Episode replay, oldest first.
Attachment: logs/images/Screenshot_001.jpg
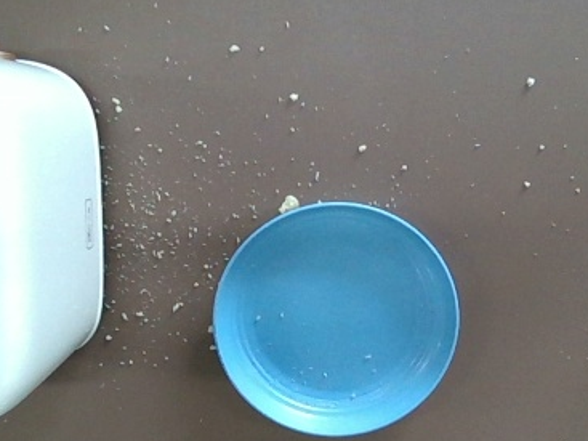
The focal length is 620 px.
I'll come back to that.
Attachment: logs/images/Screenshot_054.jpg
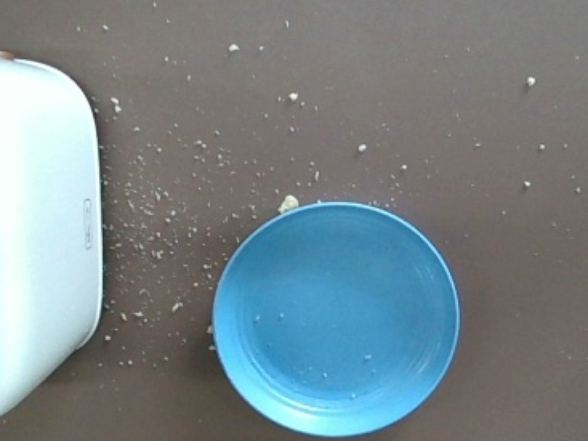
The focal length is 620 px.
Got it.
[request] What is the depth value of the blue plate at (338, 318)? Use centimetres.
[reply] Somewhere near 51.3 centimetres.
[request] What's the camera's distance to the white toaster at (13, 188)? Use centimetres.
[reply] The white toaster at (13, 188) sits about 35.4 centimetres away.
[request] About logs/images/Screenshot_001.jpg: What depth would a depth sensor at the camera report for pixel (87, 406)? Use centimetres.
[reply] The depth is 53.4 centimetres.
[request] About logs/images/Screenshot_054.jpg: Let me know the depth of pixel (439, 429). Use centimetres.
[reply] That's 53.5 centimetres.
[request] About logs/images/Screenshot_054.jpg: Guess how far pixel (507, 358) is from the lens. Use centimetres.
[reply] Looks like 52.4 centimetres.
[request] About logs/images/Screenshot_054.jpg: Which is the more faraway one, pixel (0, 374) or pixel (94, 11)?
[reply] That's pixel (94, 11).
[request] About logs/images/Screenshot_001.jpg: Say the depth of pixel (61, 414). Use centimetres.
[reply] Its depth is about 53.6 centimetres.
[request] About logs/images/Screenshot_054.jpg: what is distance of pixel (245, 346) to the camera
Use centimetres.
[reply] Close to 51.3 centimetres.
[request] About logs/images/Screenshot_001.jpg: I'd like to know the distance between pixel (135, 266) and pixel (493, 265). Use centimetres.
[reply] That's roughly 29.6 centimetres.
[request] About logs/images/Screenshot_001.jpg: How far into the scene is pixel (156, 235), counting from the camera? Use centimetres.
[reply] 50.9 centimetres, roughly.
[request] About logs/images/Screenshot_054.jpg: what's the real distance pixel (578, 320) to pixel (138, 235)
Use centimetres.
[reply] My estimate is 37.6 centimetres.
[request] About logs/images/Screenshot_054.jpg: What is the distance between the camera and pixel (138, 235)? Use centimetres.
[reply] I'd estimate 50.7 centimetres.
